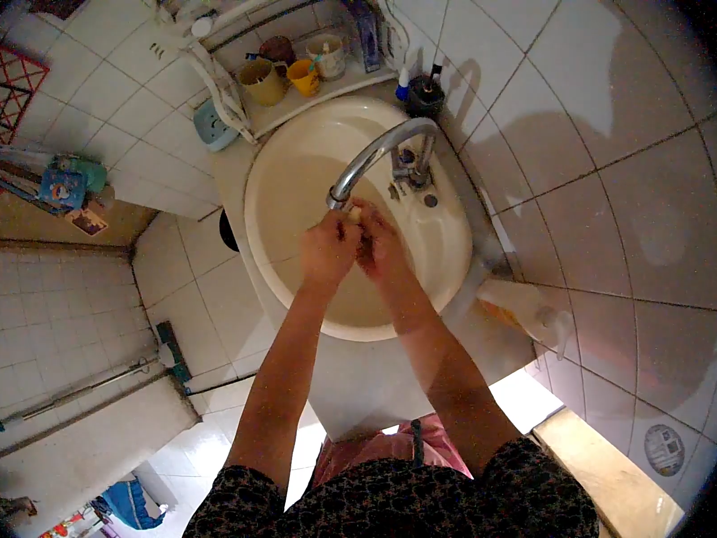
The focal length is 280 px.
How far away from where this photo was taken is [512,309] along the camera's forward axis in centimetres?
53.6

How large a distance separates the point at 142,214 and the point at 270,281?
1340 mm

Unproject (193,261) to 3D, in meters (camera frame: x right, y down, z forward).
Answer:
(-0.897, -0.039, 1.319)

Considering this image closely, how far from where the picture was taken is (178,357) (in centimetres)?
127.2

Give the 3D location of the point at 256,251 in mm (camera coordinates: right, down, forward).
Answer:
(-225, -39, 584)

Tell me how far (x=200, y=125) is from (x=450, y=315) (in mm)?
750

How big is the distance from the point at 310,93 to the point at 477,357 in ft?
2.298

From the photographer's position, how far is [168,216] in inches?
52.33

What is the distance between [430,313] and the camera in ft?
1.247

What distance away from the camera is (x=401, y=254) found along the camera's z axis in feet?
1.270

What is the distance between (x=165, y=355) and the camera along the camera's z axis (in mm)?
1240

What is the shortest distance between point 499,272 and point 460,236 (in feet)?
0.400

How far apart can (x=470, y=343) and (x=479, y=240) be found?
22.0 cm

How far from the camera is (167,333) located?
51.06 inches

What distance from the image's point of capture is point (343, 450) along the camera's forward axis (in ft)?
1.818

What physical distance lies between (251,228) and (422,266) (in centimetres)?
38.2

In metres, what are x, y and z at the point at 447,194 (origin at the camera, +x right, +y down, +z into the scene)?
(0.181, -0.150, 0.525)

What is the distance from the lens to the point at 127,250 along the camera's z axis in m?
1.279
